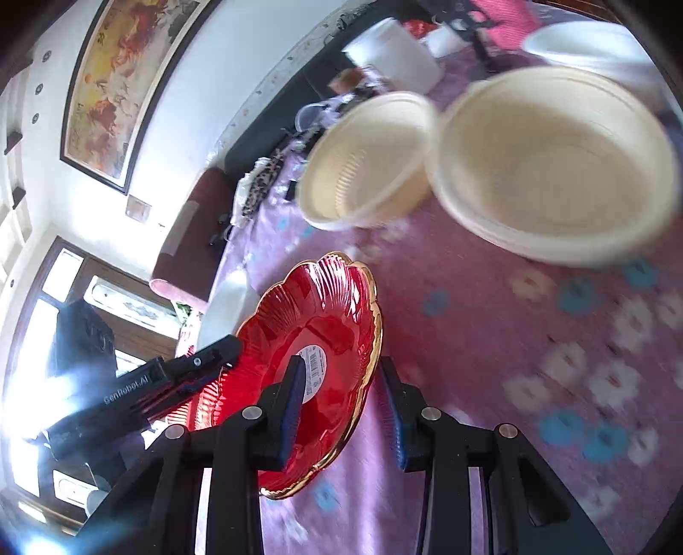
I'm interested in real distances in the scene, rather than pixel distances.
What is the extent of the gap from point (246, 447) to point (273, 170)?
0.587m

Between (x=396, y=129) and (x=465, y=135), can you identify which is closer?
(x=465, y=135)

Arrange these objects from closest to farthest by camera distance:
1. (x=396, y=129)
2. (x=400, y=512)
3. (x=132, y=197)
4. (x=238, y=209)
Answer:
(x=400, y=512), (x=396, y=129), (x=238, y=209), (x=132, y=197)

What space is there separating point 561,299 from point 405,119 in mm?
191

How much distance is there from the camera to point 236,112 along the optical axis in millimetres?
1327

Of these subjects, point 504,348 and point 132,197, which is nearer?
point 504,348

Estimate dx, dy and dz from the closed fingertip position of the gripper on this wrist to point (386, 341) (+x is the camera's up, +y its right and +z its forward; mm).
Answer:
(6, 31, 39)

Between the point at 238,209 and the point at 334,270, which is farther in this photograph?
the point at 238,209

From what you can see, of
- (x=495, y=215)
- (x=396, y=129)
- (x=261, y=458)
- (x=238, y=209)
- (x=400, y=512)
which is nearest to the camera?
(x=261, y=458)

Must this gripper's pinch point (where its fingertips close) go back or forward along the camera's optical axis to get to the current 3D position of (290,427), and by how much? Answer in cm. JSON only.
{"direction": "back", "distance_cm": 4.9}

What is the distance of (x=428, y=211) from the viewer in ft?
0.596

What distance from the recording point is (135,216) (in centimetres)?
196.6

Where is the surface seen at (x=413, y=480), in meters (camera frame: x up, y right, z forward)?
(-0.102, 0.042, 0.113)

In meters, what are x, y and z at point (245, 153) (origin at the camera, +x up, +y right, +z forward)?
(0.872, -0.570, 1.386)

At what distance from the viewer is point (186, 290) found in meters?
1.256

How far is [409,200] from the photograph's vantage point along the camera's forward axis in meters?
0.167

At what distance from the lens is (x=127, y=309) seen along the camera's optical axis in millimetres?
2481

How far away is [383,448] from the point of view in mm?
136

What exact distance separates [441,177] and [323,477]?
206 mm

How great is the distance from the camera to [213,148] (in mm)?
1544

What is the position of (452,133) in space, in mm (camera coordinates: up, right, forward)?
(99, 71, 127)

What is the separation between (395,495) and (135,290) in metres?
3.613

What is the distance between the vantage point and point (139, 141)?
1.327 metres

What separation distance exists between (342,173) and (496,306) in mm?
200

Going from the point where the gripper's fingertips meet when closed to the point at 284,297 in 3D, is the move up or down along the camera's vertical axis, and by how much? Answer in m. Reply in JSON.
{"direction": "up", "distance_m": 0.034}

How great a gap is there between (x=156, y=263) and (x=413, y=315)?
4.849ft

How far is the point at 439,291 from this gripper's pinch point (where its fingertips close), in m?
0.076
